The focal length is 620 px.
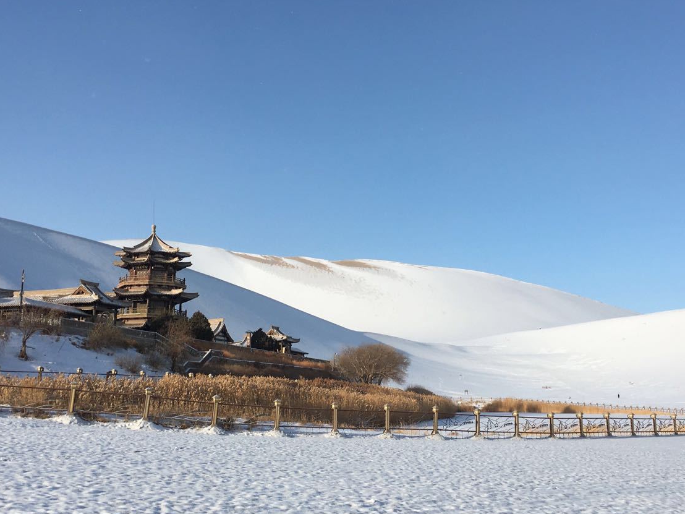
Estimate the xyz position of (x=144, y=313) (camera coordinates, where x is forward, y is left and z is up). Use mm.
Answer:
(54777, 17570, -5074)

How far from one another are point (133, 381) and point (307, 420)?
697 centimetres

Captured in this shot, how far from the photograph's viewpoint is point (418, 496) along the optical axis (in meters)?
9.97

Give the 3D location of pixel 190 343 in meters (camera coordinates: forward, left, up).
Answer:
(42.93, 10.58, -6.05)

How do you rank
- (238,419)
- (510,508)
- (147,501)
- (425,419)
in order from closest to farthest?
(147,501)
(510,508)
(238,419)
(425,419)

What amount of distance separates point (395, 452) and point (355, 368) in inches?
1381

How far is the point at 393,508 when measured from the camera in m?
8.92

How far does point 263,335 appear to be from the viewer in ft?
201

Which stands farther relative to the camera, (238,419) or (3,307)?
(3,307)

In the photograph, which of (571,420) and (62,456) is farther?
(571,420)

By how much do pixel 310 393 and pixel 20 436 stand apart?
15.6 metres

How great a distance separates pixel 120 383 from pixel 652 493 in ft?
56.8

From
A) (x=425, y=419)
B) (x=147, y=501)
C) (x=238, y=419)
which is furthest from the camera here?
(x=425, y=419)

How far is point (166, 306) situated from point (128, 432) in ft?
137

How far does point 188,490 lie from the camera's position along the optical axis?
29.7ft

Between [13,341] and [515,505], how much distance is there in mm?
30940

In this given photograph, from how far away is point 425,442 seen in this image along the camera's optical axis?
20.7 m

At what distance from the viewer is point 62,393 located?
64.9 ft

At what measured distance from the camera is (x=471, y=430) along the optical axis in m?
27.1

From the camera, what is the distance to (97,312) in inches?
1972

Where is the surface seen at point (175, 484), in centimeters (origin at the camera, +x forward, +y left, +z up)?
(947, 257, -350)

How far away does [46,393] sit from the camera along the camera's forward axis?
19565 millimetres

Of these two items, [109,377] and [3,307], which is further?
[3,307]
